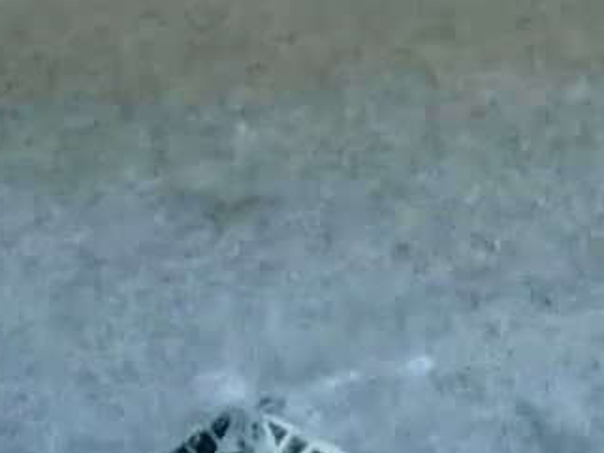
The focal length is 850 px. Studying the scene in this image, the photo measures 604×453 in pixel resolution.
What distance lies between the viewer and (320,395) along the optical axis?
9.73 inches

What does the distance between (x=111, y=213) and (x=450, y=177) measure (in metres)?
0.127

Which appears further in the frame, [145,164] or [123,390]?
[145,164]

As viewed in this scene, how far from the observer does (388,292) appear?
27.7cm

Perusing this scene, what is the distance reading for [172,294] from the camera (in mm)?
282

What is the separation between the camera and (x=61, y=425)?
24.4 cm

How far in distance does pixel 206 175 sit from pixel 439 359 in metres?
0.123

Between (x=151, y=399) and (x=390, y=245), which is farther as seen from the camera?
(x=390, y=245)

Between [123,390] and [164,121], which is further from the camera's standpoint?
[164,121]

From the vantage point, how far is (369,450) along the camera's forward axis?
9.15 inches

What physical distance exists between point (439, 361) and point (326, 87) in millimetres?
157

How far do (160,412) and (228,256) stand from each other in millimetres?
68

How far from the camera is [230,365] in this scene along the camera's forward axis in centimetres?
25.7

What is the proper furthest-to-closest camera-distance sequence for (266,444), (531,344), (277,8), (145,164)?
(277,8) > (145,164) > (531,344) > (266,444)

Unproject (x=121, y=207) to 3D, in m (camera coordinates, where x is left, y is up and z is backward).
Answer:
(0.068, 0.007, -0.317)

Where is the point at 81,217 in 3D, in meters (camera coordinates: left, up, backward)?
(0.082, 0.003, -0.315)

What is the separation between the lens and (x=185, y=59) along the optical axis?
40.0 cm

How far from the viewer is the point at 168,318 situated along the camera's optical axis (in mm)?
274

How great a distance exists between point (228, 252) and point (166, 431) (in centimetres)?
7.6

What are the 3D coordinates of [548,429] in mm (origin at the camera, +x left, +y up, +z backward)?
(-68, -56, -235)

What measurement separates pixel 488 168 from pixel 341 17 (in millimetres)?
134

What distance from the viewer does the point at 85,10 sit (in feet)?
1.459

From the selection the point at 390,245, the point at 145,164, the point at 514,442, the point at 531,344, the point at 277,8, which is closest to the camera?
the point at 514,442
